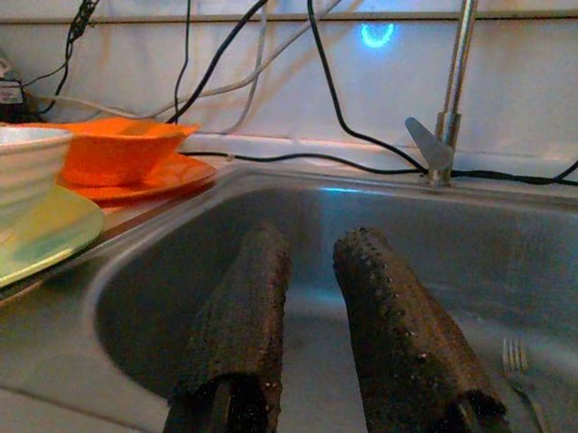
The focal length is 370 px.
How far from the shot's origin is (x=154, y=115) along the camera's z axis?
575 mm

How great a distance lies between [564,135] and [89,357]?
0.55 meters

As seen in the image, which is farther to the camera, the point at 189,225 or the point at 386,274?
the point at 189,225

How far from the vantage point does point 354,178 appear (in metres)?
0.47

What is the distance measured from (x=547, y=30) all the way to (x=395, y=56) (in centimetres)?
17.2

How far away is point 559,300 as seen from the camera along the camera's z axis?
1.305ft

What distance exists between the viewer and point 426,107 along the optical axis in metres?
0.48

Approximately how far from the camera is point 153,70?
566 millimetres

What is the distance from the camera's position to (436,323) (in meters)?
0.07

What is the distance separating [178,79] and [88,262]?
0.40m

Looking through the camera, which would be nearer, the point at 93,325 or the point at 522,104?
the point at 93,325

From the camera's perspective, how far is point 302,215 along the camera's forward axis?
454mm

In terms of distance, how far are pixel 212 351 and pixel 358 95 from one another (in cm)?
48.8

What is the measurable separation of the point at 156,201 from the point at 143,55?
33.1 cm

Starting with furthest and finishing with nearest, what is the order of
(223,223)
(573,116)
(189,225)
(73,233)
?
(573,116), (223,223), (189,225), (73,233)

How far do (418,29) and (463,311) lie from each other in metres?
0.36

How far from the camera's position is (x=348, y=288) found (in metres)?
0.09

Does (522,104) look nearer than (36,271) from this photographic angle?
No

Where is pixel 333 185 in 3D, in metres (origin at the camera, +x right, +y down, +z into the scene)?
(0.056, -0.033, 0.455)

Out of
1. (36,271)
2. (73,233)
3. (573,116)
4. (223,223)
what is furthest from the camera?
(573,116)

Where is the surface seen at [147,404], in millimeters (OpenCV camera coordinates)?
(-50, 69, 128)

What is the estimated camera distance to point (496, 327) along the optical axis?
1.416ft

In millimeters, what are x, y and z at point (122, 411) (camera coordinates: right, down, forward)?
(-57, 69, 123)
